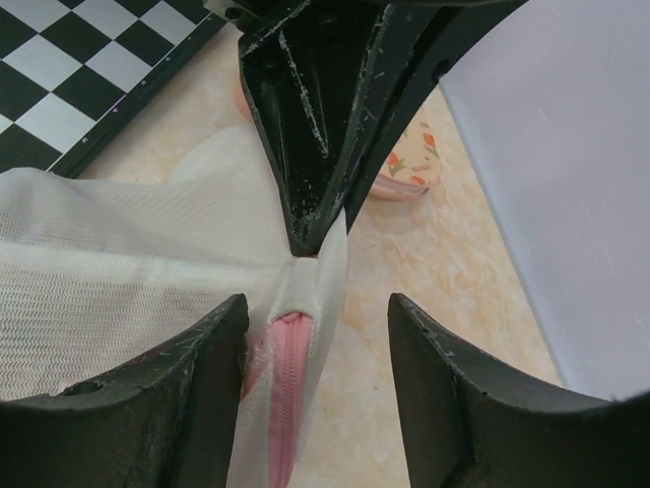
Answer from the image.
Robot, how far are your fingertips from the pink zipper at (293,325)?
1.7 cm
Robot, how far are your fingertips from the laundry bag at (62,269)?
8.4 cm
